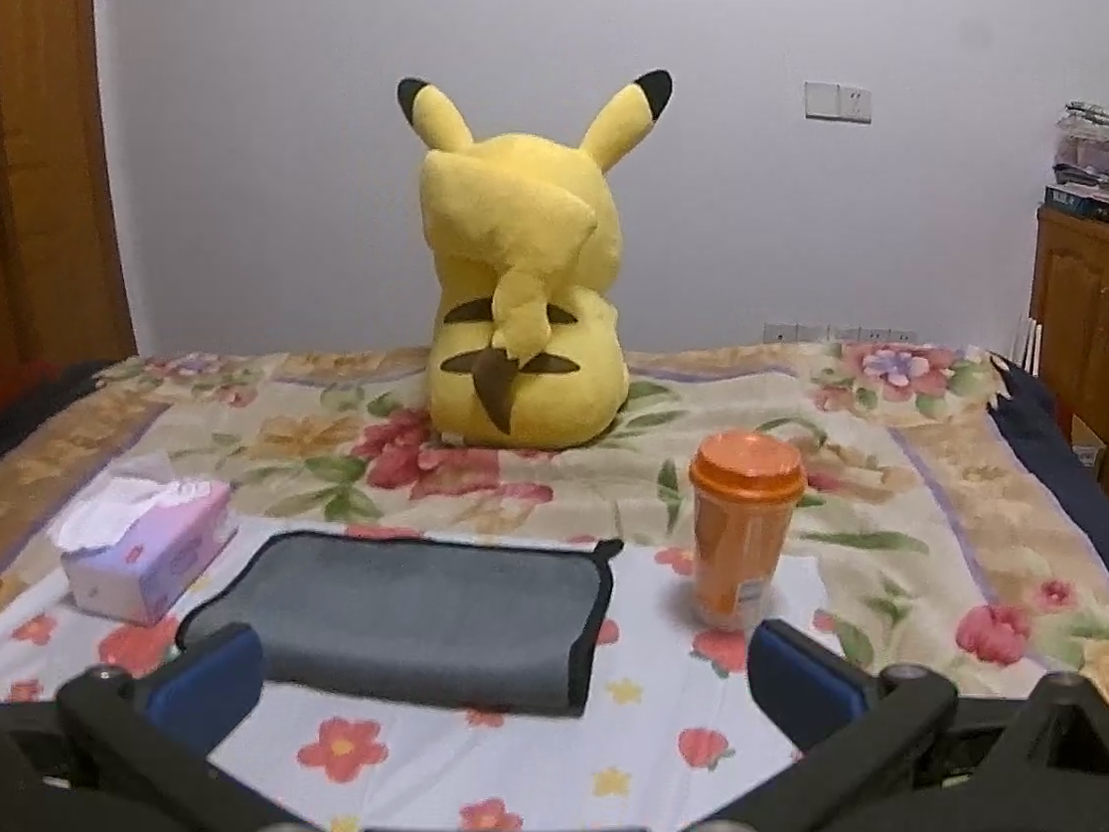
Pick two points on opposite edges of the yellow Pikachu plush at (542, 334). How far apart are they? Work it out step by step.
Physical size ≈ 36.2 cm
Edge pixels: (536, 137), (546, 448)
Size in the image = √((546 − 536)² + (448 − 137)²) = 311 px
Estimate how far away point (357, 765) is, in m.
0.420
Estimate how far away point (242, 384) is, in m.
1.090
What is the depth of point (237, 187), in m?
1.813
